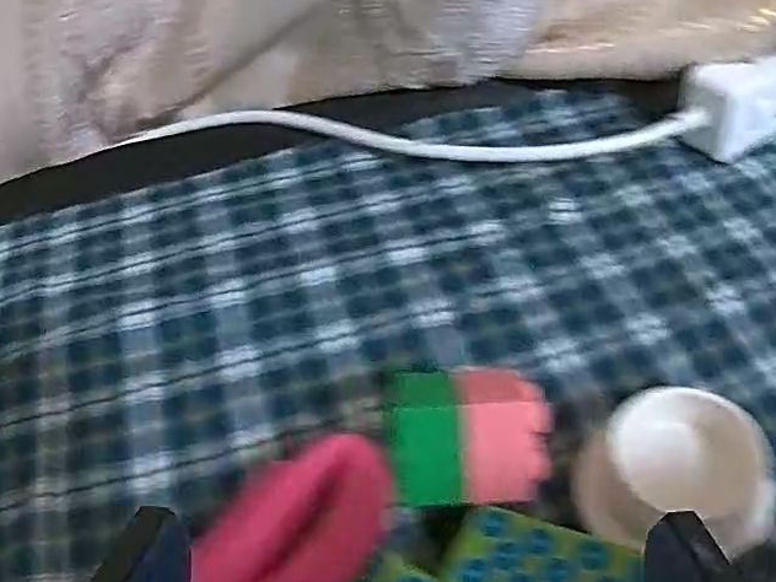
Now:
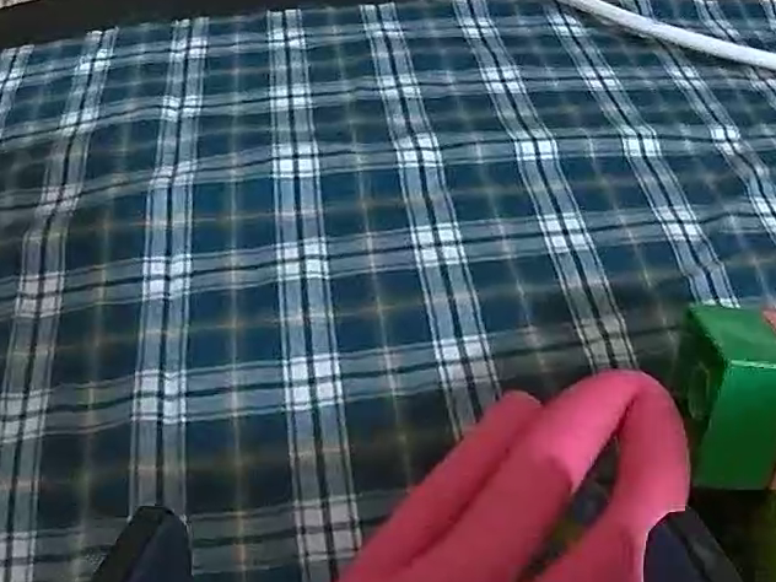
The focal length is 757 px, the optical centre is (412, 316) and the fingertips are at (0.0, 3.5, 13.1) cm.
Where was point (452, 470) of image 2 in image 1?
[221, 515]
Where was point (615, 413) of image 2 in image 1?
[327, 463]
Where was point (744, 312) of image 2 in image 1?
[438, 376]
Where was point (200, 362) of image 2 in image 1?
[77, 468]
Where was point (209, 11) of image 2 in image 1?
[79, 199]
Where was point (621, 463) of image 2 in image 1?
[333, 496]
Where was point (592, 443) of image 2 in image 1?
[310, 486]
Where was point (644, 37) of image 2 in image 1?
[421, 158]
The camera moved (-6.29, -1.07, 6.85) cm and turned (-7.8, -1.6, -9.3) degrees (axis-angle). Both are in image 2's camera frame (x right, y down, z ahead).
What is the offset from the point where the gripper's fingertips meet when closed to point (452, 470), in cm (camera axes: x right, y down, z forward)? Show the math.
Same point in image 1: (221, 515)
Lens distortion: small
Without the rotation = (221, 515) rotated by (7.8, 1.6, 9.3) degrees = (227, 377)
Parallax in x = 227 - 452 = -225 px
Pixels from centre = 227 - 412 = -185 px
Depth = (focal length · move right - pixels from centre · move ahead) / parallax = (757 · (-6.29) - (-185) · 6.85) / (-225) = (-4761.53 - (-1267.25)) / (-225) = -3494.28 / (-225) = 15.5 cm
Right of the camera = (x - centre x) · depth / focal length = (452 - 412) · 15.5 / 757 = 0.8 cm
Down from the camera = (y - centre y) · depth / focal length = (470 - 316) · 15.5 / 757 = 3.2 cm
From the fingertips = (right, down, depth) - fingertips = (0.8, 3.2, 15.5) - (0.0, 3.5, 13.1) = (0.8, -0.3, 2.4) cm
Between the fingers? no
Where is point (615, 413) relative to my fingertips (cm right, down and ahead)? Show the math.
Same point in image 1: (327, 463)
Lens distortion: small
Without the rotation = (327, 463) rotated by (7.8, 1.6, 9.3) degrees = (336, 345)
Parallax in x = 336 - 615 = -279 px
Pixels from centre = 336 - 412 = -76 px
Depth = (focal length · move right - pixels from centre · move ahead) / parallax = (757 · (-6.29) - (-76) · 6.85) / (-279) = (-4761.53 - (-520.6)) / (-279) = -4240.93 / (-279) = 15.2 cm
Right of the camera = (x - centre x) · depth / focal length = (615 - 412) · 15.2 / 757 = 4.1 cm
Down from the camera = (y - centre y) · depth / focal length = (413 - 316) · 15.2 / 757 = 1.9 cm
From the fingertips = (right, down, depth) - fingertips = (4.1, 1.9, 15.2) - (0.0, 3.5, 13.1) = (4.1, -1.6, 2.1) cm
Between the fingers? no
